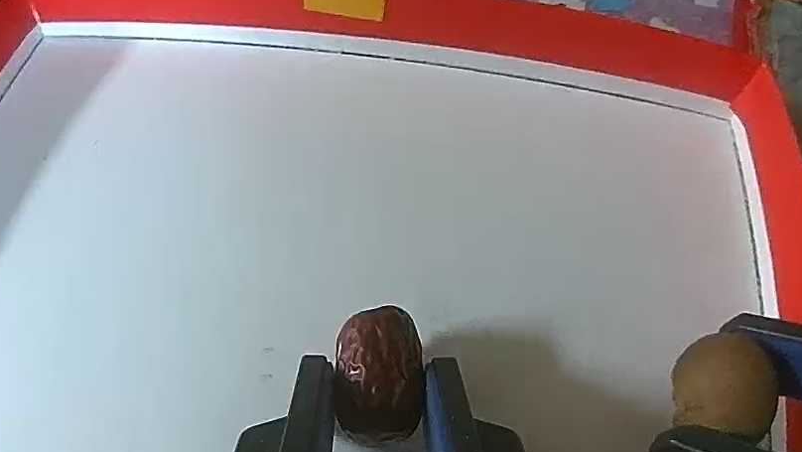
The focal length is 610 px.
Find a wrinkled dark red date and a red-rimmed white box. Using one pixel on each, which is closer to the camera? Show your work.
Wrinkled dark red date: pixel (379, 392), depth ~ 11.2 cm
Red-rimmed white box: pixel (147, 191), depth ~ 16.3 cm
Compare the depths: 11.2 < 16.3
Closer: wrinkled dark red date
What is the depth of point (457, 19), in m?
0.174
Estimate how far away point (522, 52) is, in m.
0.179
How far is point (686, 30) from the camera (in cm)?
20.6
